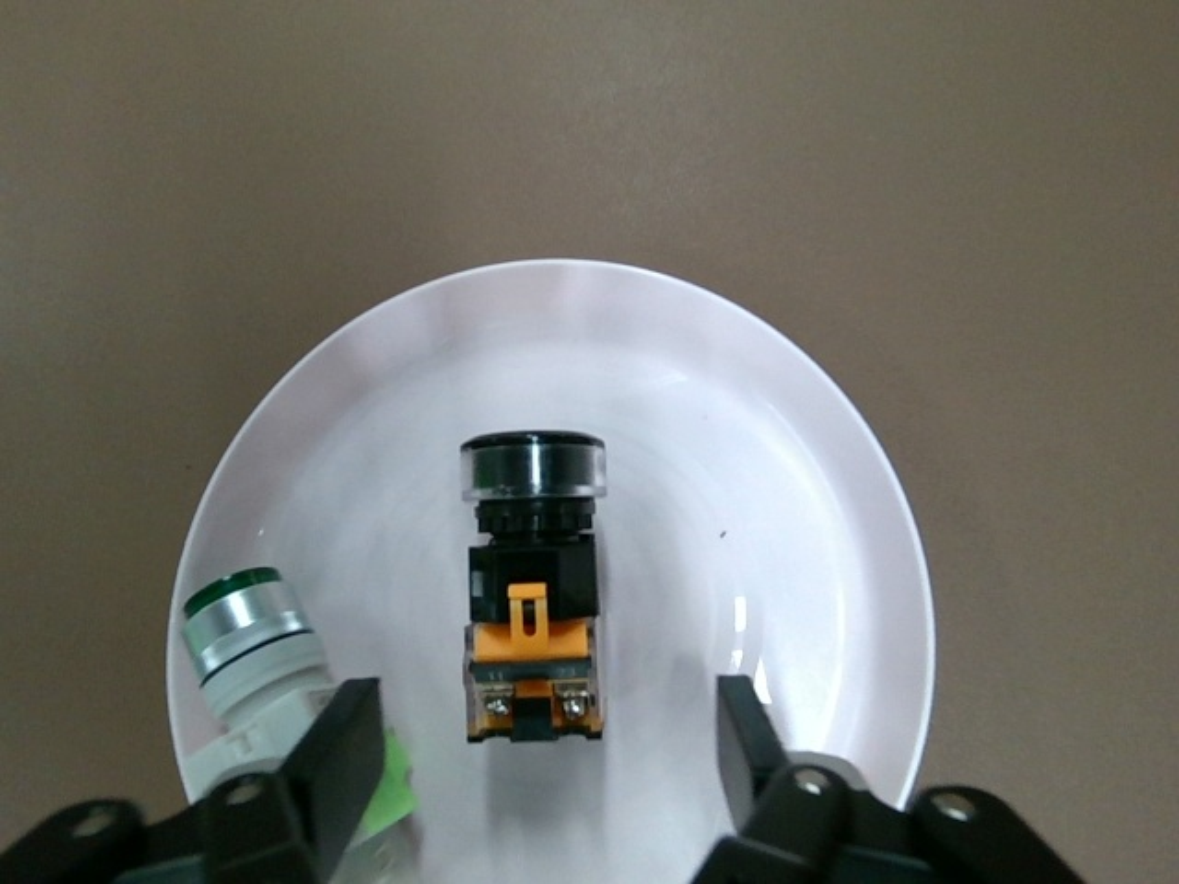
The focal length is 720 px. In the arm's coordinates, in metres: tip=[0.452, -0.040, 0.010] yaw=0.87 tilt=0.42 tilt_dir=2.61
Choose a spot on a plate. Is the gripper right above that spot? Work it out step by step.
Plate: at (774, 479)
Going straight down, the gripper lands at: (546, 704)
Error right in the image ≈ 0.059 m
Error up in the image ≈ 0.055 m
Image right, in the arm's axes = (cos(yaw), sin(yaw)) = (cos(0.87), sin(0.87)) = (0.645, 0.764)
Image up, in the arm's axes = (-sin(yaw), cos(yaw)) = (-0.764, 0.645)
Move = error right * image right + error up * image up = 0.059 * (0.645, 0.764) + 0.055 * (-0.764, 0.645) = (-0.004, 0.081) m
New position = tip + move = (0.452, -0.040) + (-0.004, 0.081) = (0.448, 0.041) m
Length of the move = sqrt((-0.004)^2 + 0.081^2) = 0.081 m
Lined up (within 0.02 m)? 0.081 >= 0.02, so no
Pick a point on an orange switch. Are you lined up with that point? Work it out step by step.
Orange switch: at (533, 590)
Going straight down, the gripper lands at: (546, 704)
Error right in the image ≈ 0.000 m
Error up in the image ≈ 0.025 m
Image right, in the arm's axes = (cos(yaw), sin(yaw)) = (cos(0.87), sin(0.87)) = (0.645, 0.764)
Image up, in the arm's axes = (-sin(yaw), cos(yaw)) = (-0.764, 0.645)
Move = error right * image right + error up * image up = 0.000 * (0.645, 0.764) + 0.025 * (-0.764, 0.645) = (-0.019, 0.016) m
New position = tip + move = (0.452, -0.040) + (-0.019, 0.016) = (0.433, -0.024) m
Length of the move = sqrt((-0.019)^2 + 0.016^2) = 0.025 m
Lined up (within 0.02 m)? 0.025 >= 0.02, so no
